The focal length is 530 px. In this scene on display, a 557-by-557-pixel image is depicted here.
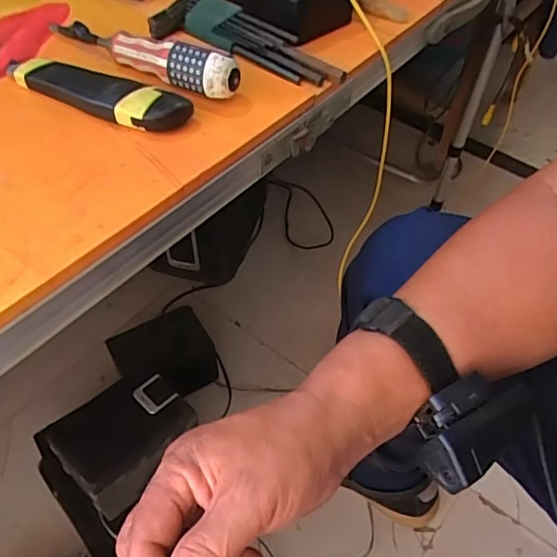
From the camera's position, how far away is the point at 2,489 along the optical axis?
0.753 meters

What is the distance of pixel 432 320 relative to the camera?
0.295m

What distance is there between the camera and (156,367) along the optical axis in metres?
0.824

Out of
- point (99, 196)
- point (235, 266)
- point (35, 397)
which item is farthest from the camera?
point (235, 266)

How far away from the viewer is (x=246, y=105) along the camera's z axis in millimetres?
430

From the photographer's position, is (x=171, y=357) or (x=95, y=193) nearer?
(x=95, y=193)

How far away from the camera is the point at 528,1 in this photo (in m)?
1.015

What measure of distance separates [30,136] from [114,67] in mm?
104

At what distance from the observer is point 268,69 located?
0.465 metres

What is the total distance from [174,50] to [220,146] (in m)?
0.081

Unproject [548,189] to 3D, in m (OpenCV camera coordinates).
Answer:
(0.158, -0.051, 0.320)

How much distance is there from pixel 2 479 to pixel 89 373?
197mm

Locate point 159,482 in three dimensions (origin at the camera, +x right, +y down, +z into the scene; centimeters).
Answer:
(-5.7, 9.8, 24.8)

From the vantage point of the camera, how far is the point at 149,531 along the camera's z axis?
23.4 centimetres

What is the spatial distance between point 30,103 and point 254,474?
13.24 inches

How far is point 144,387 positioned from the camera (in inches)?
24.05

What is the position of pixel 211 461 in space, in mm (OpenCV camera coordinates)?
(-32, 88, 247)

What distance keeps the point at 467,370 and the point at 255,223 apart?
767 millimetres

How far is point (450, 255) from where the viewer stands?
0.317 metres

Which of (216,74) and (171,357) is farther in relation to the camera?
(171,357)

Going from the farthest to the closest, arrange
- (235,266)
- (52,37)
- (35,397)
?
(235,266) > (35,397) > (52,37)

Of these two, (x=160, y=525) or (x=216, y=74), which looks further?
(x=216, y=74)

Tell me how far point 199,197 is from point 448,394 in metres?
0.218
